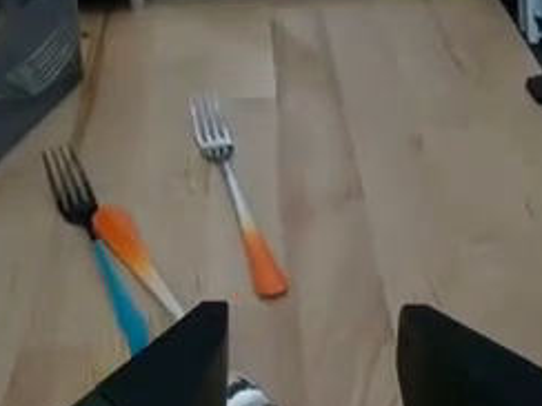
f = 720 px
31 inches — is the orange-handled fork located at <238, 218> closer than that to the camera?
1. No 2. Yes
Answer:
2. Yes
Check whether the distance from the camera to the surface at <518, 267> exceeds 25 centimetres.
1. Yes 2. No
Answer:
1. Yes
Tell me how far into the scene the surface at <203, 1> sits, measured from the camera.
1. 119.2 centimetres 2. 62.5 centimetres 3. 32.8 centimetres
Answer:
2. 62.5 centimetres
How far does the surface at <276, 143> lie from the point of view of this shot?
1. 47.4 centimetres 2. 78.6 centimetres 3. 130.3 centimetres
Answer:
1. 47.4 centimetres
